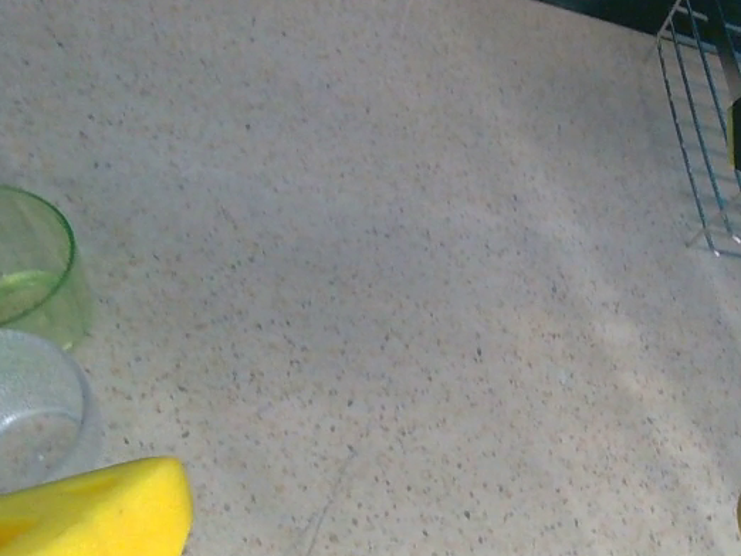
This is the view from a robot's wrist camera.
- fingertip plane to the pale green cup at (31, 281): 0.204 metres.
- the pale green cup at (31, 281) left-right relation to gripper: Left.
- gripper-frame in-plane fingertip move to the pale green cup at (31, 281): 0.243 metres to the left; 0.064 metres down.
